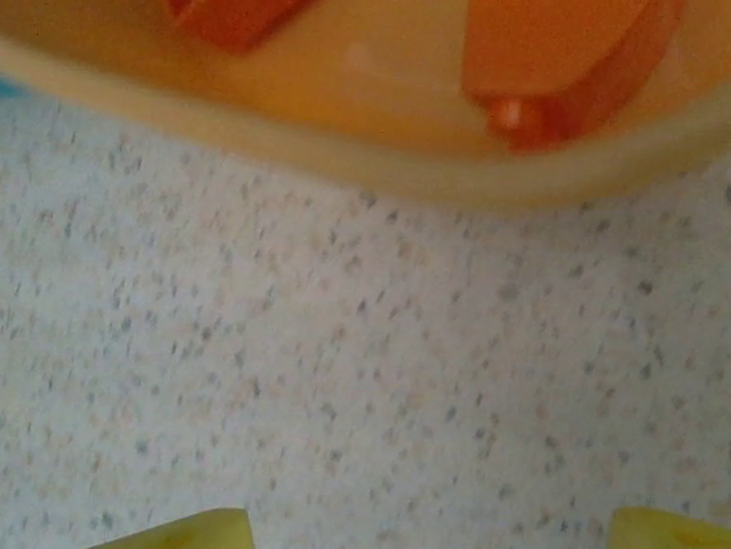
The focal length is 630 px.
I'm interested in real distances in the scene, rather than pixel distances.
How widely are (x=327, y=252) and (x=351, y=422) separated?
4.1cm

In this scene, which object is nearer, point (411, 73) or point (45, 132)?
point (411, 73)

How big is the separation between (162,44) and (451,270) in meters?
0.080

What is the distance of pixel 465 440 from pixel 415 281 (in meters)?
0.037

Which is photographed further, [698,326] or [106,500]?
[106,500]

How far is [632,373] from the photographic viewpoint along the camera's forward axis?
0.394 ft

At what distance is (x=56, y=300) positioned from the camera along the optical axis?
0.647 ft

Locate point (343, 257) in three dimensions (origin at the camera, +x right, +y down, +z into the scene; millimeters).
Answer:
(-5, -4, 151)

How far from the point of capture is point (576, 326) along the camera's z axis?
12.6 centimetres

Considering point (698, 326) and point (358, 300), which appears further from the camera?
point (358, 300)

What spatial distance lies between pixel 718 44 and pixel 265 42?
0.100 metres

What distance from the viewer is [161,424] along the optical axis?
17.7cm

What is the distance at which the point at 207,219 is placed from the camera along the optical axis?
17.1 centimetres

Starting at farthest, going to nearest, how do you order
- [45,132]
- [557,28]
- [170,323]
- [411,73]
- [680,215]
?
[45,132] → [170,323] → [411,73] → [680,215] → [557,28]

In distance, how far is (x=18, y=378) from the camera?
0.205m

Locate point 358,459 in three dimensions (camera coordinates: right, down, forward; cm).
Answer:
(-0.2, 4.4, 14.8)

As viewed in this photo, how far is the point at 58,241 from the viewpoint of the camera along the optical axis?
0.197 m

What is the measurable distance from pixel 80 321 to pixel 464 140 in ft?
0.418

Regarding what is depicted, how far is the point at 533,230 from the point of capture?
0.130 metres

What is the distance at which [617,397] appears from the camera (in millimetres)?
121

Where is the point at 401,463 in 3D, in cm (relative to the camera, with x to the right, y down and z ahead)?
(0.8, 4.4, 14.3)

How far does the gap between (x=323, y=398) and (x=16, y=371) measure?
11.3cm

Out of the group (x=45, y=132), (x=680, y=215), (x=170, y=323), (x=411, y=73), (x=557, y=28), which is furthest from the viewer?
(x=45, y=132)
